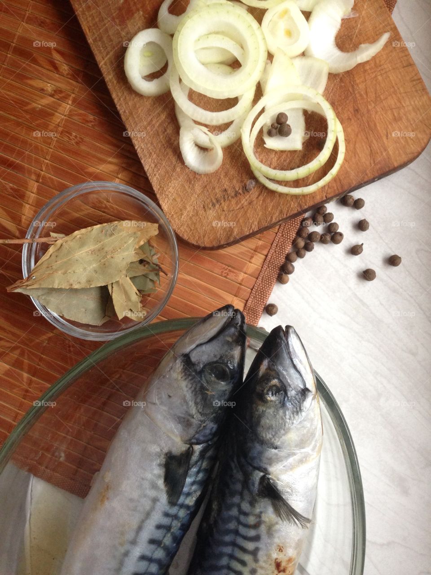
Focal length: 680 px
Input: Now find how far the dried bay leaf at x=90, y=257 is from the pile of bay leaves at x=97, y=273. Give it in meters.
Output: I'd say 0.01 m.
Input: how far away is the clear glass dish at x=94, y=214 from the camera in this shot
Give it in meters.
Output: About 0.37 m from the camera.
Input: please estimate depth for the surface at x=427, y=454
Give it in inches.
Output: 15 in or so.
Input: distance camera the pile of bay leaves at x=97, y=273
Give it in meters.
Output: 0.34 m or so.
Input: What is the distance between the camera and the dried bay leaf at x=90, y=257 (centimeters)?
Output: Roughly 34 cm from the viewpoint.
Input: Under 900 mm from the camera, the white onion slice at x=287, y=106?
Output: yes
